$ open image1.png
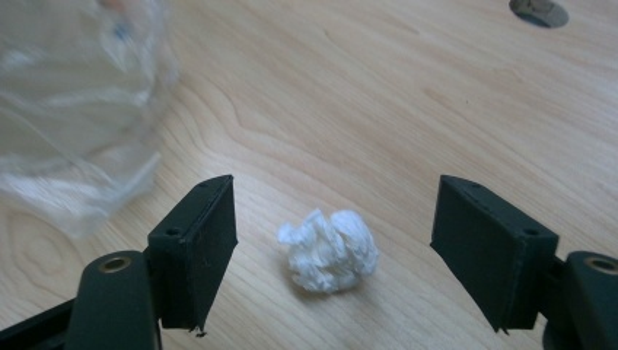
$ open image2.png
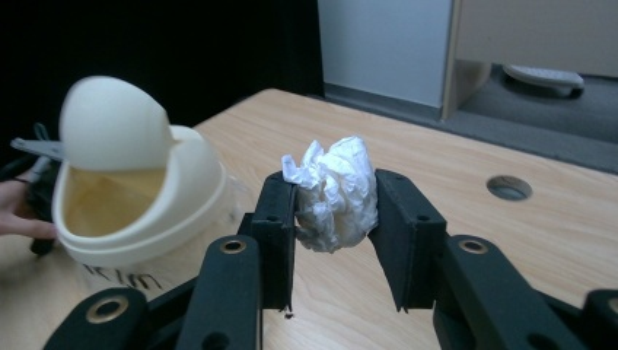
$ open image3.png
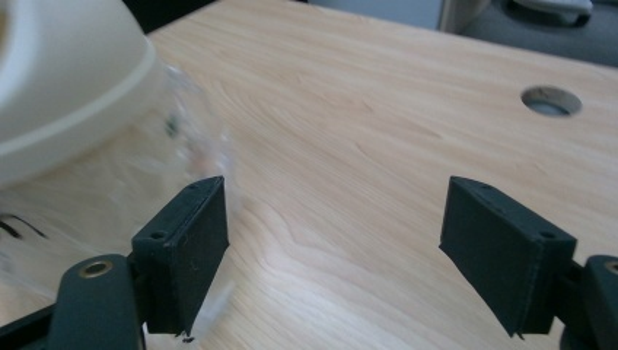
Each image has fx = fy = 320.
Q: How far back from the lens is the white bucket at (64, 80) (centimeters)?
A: around 12.2 centimeters
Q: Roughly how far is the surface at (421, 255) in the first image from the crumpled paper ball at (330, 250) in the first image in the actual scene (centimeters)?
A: around 5.8 centimeters
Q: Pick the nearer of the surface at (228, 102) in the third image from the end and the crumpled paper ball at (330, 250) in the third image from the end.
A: the crumpled paper ball at (330, 250) in the third image from the end
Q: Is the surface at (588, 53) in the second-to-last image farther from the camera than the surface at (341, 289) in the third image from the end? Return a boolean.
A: true
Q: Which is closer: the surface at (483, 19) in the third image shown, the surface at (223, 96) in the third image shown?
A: the surface at (223, 96) in the third image shown
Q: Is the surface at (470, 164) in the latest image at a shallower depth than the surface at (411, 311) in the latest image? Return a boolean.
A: false
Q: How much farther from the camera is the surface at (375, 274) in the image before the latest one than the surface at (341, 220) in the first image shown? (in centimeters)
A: 18.7 centimeters
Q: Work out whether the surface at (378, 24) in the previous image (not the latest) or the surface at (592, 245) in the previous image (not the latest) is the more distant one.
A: the surface at (378, 24) in the previous image (not the latest)
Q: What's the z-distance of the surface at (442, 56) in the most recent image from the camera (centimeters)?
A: around 38.2 centimeters
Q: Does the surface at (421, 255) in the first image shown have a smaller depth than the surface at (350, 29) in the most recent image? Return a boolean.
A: true
